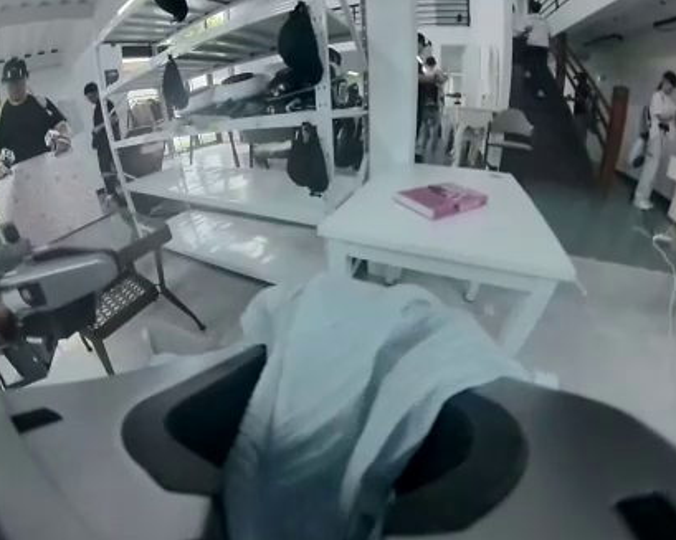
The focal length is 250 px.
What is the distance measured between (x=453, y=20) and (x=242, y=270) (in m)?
6.39

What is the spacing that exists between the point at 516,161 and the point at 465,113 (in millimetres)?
874

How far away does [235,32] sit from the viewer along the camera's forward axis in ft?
2.33

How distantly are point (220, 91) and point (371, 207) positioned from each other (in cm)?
102.1

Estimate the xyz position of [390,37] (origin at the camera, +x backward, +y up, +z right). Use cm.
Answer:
(-82.9, 104.6, 26.0)

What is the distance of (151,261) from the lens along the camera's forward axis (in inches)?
72.33

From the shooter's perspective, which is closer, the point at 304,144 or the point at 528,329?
the point at 528,329

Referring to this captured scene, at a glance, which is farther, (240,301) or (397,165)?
(240,301)

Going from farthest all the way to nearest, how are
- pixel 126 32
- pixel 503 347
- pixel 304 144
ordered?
pixel 126 32 > pixel 304 144 > pixel 503 347

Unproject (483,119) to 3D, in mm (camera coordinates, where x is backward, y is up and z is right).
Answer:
(-2272, 1626, 1676)

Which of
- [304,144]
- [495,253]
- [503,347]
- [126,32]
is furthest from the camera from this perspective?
[126,32]

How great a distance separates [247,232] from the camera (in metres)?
1.87

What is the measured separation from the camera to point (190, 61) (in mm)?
1021

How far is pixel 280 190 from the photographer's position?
1306 millimetres

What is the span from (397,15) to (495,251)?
1115 millimetres

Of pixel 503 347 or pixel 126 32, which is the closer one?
pixel 503 347

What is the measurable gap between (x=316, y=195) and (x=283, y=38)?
587mm

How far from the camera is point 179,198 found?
1376mm

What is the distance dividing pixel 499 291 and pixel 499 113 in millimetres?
2094

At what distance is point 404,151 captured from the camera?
3.750 ft

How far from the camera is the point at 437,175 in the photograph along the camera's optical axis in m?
1.00

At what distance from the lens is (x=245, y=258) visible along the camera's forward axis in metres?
1.57

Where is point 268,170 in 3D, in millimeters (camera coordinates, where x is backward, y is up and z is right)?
(-1659, 708, -503)
